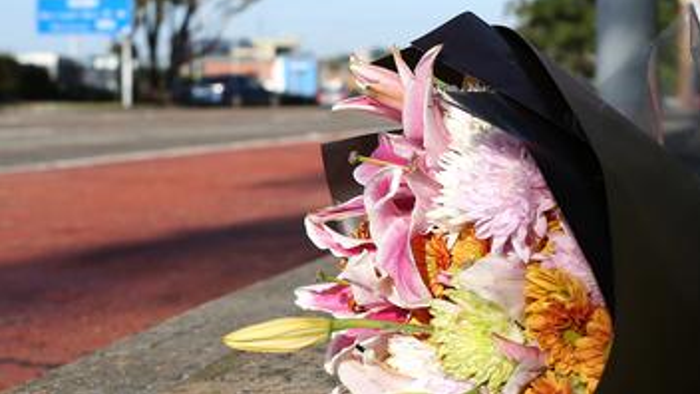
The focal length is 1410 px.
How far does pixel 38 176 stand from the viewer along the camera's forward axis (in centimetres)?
1402

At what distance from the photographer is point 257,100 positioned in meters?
59.0

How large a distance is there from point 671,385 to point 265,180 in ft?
37.7

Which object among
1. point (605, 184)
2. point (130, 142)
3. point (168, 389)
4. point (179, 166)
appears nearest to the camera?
point (605, 184)

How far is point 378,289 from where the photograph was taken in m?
2.34

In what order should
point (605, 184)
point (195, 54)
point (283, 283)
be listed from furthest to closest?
point (195, 54) → point (283, 283) → point (605, 184)

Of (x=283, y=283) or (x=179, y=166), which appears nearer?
(x=283, y=283)

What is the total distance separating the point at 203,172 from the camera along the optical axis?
14679mm

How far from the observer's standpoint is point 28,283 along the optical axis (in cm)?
676

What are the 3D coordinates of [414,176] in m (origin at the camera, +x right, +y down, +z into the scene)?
(0.10, -0.03, 2.26)

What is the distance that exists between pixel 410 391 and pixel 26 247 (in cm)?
630

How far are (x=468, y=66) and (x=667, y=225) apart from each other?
40 cm

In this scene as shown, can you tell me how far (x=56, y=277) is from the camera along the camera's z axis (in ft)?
22.8

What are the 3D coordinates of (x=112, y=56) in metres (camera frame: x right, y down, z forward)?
(-10.56, -6.23, 63.04)

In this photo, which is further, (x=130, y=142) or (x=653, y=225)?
(x=130, y=142)

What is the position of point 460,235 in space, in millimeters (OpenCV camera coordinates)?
(174, 61, 2227)

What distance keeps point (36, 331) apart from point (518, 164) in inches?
146

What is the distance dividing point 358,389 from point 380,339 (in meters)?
0.11

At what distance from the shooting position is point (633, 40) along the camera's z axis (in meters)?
5.78

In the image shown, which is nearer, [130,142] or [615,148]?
[615,148]

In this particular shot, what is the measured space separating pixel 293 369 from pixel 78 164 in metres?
12.7

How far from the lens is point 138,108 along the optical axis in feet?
160

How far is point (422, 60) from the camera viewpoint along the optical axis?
2224mm
